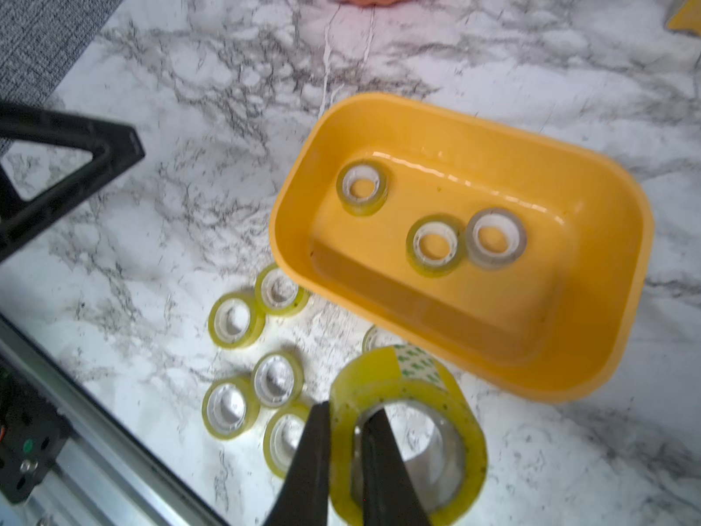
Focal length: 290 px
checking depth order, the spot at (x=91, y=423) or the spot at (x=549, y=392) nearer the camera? The spot at (x=549, y=392), I think.
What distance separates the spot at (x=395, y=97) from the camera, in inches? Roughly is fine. It's roughly 10 in from the lens.
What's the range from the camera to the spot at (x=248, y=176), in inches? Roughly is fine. Estimated at 13 in.
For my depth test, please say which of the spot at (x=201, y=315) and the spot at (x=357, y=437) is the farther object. Farther: the spot at (x=201, y=315)
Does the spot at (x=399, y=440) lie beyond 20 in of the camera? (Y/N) N
